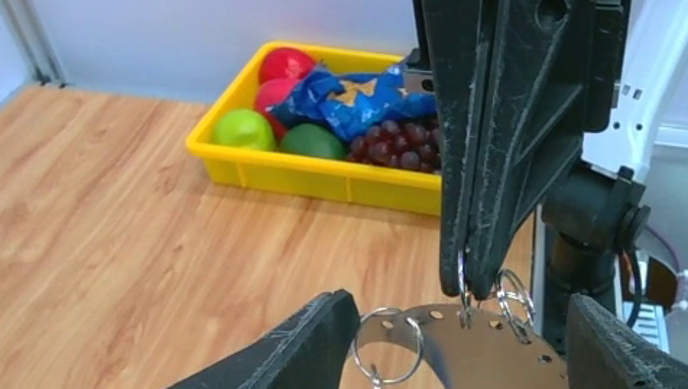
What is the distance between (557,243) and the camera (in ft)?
1.86

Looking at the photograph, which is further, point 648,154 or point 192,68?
point 192,68

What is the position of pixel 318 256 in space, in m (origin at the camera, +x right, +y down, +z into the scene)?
(-0.024, 0.065, 0.665)

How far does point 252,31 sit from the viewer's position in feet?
2.95

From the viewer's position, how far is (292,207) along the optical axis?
0.72 m

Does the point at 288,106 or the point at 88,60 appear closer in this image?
the point at 288,106

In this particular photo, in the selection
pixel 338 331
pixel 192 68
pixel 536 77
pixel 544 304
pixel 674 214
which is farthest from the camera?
pixel 192 68

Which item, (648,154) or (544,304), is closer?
(648,154)

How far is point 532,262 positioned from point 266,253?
0.915 feet

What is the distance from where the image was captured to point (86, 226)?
727 millimetres

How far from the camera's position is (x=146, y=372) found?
1.887 feet

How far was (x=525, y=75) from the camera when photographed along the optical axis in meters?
0.17

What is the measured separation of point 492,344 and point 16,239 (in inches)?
26.38

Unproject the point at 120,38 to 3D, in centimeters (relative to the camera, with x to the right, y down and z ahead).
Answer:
(-30.6, -21.7, 96.1)

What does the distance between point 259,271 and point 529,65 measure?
1.709ft

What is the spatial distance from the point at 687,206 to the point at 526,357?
24.53 inches

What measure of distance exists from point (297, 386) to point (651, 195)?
2.290 ft

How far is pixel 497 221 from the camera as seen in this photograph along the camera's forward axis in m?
0.17

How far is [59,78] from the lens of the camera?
3.346 ft

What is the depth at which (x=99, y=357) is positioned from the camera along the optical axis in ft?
1.94

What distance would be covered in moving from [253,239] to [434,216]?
0.643 feet

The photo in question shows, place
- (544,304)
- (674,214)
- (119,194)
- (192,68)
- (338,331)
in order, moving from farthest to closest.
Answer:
(192,68), (119,194), (674,214), (544,304), (338,331)

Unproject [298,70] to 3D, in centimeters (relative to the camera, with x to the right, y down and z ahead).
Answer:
(-5.4, -15.7, 82.9)
